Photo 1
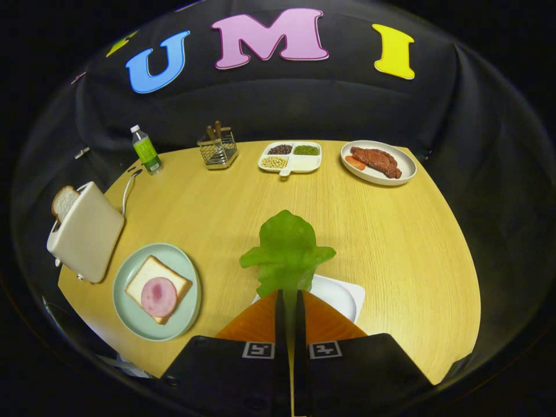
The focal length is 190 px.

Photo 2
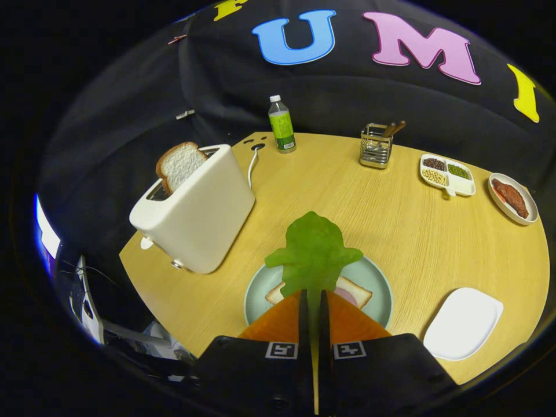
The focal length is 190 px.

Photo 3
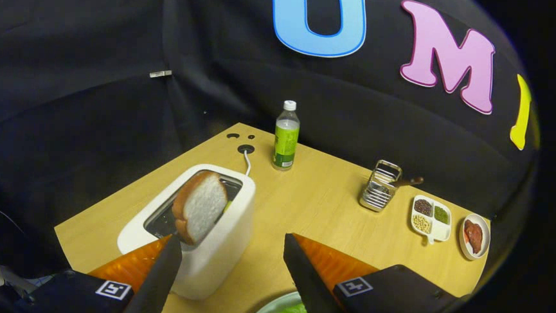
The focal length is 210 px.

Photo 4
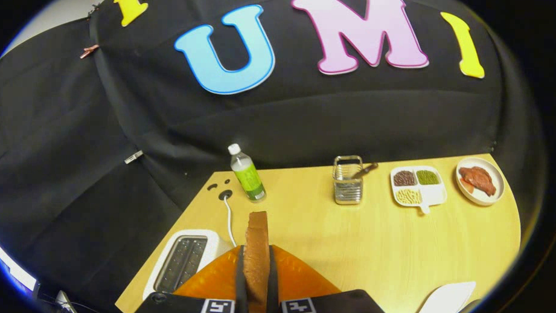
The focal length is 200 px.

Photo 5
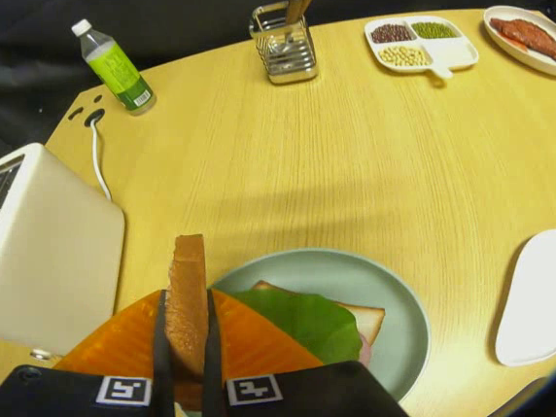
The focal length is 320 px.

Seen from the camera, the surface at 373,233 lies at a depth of 28 centimeters.
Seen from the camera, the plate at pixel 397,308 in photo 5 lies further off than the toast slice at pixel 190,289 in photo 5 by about 9 centimeters.
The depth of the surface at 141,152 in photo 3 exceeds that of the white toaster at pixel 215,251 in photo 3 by 56 centimeters.
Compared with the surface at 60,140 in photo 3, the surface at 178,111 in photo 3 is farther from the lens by 42 centimeters.
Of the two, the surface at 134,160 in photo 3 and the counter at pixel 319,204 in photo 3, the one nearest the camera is the counter at pixel 319,204 in photo 3.
